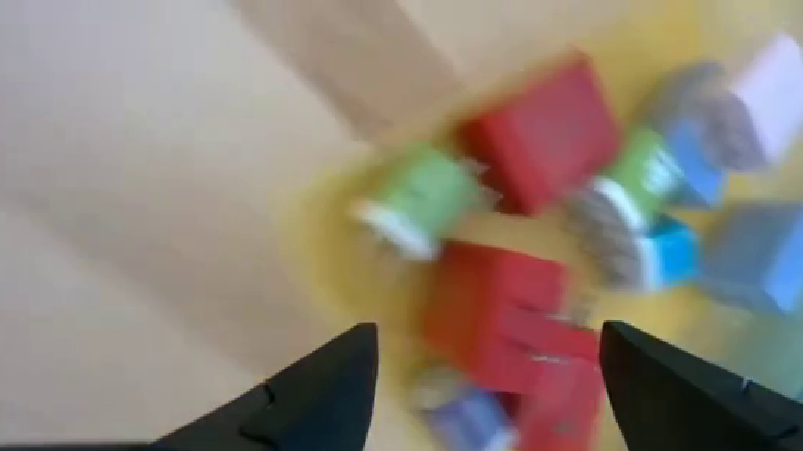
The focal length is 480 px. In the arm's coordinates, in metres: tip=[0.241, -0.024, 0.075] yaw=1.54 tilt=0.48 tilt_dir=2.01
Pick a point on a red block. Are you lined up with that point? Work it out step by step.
Red block: pixel (543, 138)
Spot straight below the gripper: (382, 280)
Error right in the image ~ 0.056 m
Error up in the image ~ 0.055 m
Image right, in the arm's axes = (cos(yaw), sin(yaw)) = (cos(1.54), sin(1.54)) = (0.031, 1.000)
Image up, in the arm's axes = (-sin(yaw), cos(yaw)) = (-1.000, 0.031)
Move = error right * image right + error up * image up = 0.056 * (0.031, 1.000) + 0.055 * (-1.000, 0.031) = (-0.053, 0.058) m
New position = tip + move = (0.241, -0.024) + (-0.053, 0.058) = (0.188, 0.034) m
Length of the move = sqrt((-0.053)**2 + 0.058**2) = 0.079 m
Lined up (within 0.02 m)? 0.079 >= 0.02, so no
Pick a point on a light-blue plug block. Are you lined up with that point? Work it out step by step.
Light-blue plug block: pixel (762, 262)
Spot straight below the gripper: (382, 280)
Error right in the image ~ 0.189 m
Error up in the image ~ 0.001 m
Image right, in the arm's axes = (cos(yaw), sin(yaw)) = (cos(1.54), sin(1.54)) = (0.031, 1.000)
Image up, in the arm's axes = (-sin(yaw), cos(yaw)) = (-1.000, 0.031)
Move = error right * image right + error up * image up = 0.189 * (0.031, 1.000) + 0.001 * (-1.000, 0.031) = (0.005, 0.189) m
New position = tip + move = (0.241, -0.024) + (0.005, 0.189) = (0.246, 0.165) m
Length of the move = sqrt(0.005**2 + 0.189**2) = 0.189 m
Lined up (within 0.02 m)? 0.189 >= 0.02, so no
